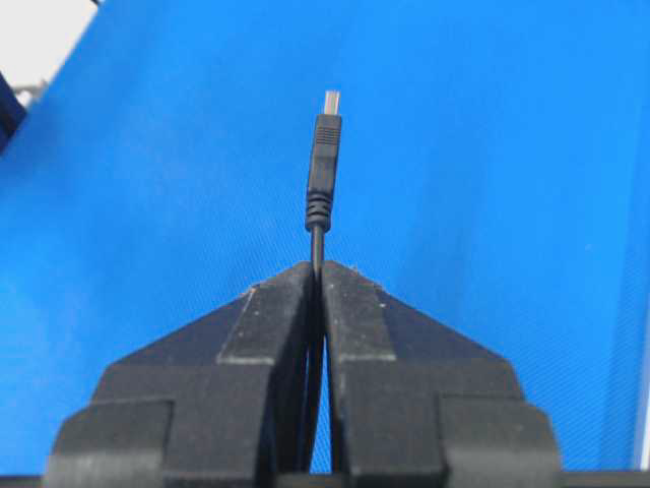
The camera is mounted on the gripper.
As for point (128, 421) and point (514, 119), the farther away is point (514, 119).
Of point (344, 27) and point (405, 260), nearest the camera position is point (405, 260).
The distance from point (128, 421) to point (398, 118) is 220 millimeters.
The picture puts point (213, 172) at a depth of 258 millimeters.
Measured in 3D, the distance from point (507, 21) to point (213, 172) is 147 millimeters.
